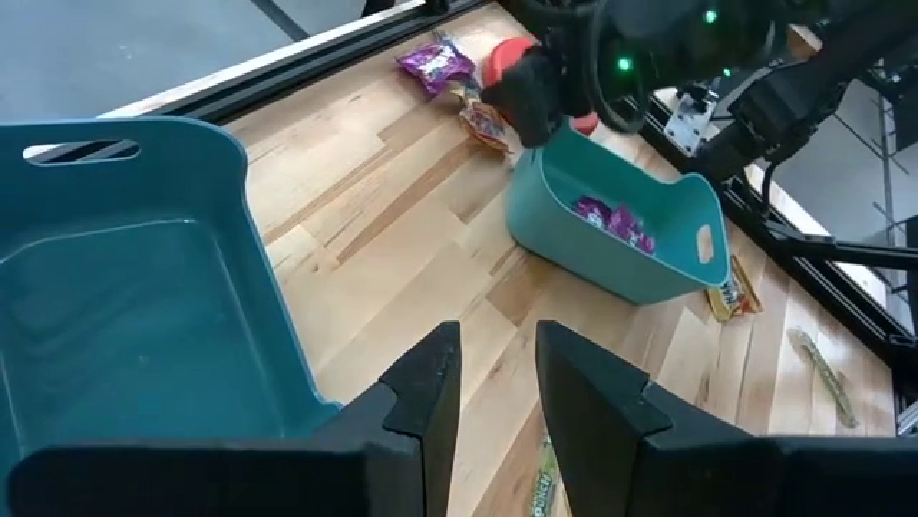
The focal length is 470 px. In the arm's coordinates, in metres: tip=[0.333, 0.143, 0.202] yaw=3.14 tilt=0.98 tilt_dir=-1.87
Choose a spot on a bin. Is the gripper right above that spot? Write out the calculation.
Bin: pixel (129, 287)
Going straight down, the gripper lands at: (335, 473)
Offset right in the picture ~ -0.135 m
Offset up in the picture ~ 0.091 m
Picture right, in the arm's axes = (cos(yaw), sin(yaw)) = (cos(3.14), sin(3.14)) = (-1.000, 0.002)
Picture up, in the arm's axes = (-sin(yaw), cos(yaw)) = (-0.002, -1.000)
Move = offset right * picture right + offset up * picture up = -0.135 * (-1.000, 0.002) + 0.091 * (-0.002, -1.000) = (0.135, -0.091) m
New position = tip + move = (0.333, 0.143) + (0.135, -0.091) = (0.468, 0.052) m
Distance to move = sqrt(0.135**2 + (-0.091)**2) = 0.163 m
Lined up (within 0.02 m)? 0.163 >= 0.02, so no
